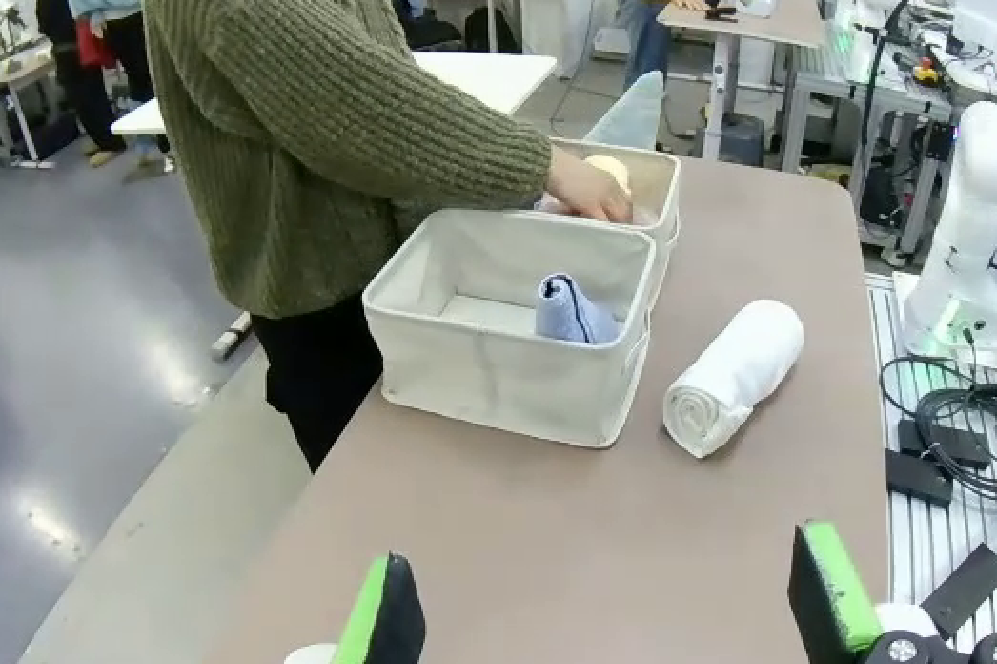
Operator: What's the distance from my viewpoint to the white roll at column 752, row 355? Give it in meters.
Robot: It's about 0.718 meters away.
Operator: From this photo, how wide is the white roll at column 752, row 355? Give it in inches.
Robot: Around 3.2 inches across.
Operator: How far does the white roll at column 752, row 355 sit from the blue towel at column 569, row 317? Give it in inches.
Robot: Around 8.6 inches.
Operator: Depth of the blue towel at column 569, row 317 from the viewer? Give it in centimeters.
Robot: I'd say 64.3 centimeters.
